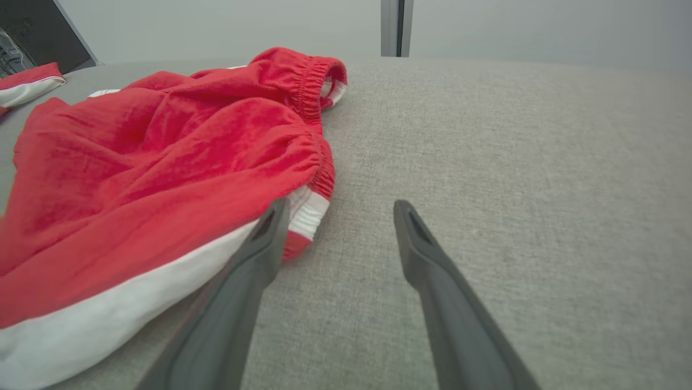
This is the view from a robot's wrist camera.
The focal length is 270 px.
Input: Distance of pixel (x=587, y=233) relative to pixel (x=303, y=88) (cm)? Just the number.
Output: 18.1
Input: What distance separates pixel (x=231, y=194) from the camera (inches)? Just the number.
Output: 4.6
